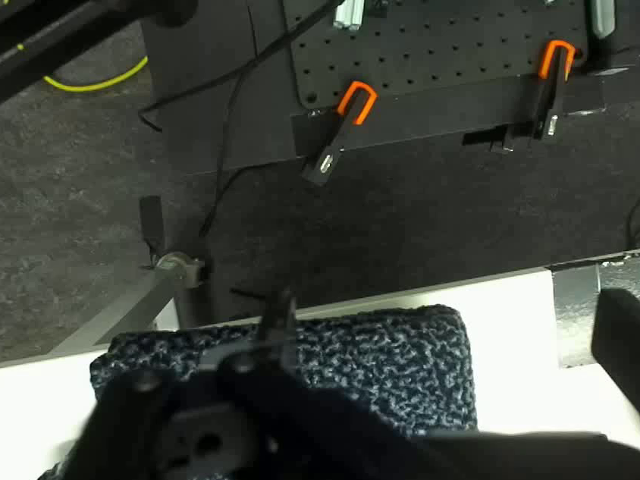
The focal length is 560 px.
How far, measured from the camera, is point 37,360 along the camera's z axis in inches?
21.92

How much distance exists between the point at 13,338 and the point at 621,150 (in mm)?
1579

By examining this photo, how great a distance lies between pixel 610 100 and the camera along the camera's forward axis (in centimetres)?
56.2

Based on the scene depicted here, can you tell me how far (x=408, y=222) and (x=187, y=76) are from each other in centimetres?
91.0

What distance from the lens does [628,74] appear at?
0.557 m

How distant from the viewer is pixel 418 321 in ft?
1.482

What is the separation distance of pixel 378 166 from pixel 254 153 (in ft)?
2.701

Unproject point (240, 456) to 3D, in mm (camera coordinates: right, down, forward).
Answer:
(-17, 45, 117)

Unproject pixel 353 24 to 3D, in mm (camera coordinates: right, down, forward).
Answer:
(32, -203, 523)

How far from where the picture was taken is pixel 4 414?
54.9 cm

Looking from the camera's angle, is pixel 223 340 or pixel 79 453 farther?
pixel 223 340

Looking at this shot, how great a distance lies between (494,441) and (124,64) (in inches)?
54.20

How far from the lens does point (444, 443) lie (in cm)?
9.4

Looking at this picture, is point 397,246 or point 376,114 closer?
point 376,114

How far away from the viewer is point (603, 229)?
1.392m

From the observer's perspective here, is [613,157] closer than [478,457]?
No

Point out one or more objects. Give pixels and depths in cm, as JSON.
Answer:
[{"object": "blanket", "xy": [393, 365], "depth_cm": 43.9}]

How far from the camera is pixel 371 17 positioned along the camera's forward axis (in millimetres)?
532
